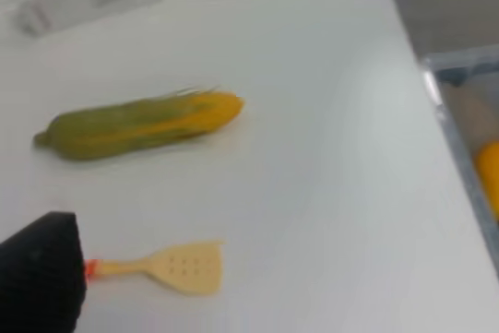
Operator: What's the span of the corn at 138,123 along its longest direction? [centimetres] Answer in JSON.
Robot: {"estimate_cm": 20.8}
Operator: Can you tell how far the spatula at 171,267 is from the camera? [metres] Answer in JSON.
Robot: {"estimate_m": 0.501}
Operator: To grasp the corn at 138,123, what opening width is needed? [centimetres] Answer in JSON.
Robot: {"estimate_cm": 4.8}
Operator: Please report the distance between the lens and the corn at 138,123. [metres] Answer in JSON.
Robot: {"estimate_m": 0.547}
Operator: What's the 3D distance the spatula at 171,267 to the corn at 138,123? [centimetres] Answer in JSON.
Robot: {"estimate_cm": 14.1}
